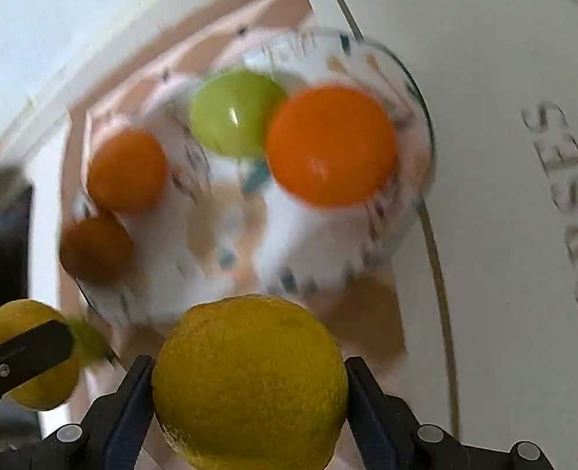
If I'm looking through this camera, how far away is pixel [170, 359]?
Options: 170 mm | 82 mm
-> 82 mm
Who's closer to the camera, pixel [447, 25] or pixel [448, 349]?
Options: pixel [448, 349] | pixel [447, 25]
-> pixel [448, 349]
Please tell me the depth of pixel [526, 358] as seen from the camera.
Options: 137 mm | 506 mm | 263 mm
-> 137 mm
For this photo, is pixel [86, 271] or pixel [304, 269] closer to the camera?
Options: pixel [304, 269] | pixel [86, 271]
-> pixel [304, 269]
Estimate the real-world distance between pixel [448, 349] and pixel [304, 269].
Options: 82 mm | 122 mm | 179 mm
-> 82 mm
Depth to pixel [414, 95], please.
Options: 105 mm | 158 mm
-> 158 mm
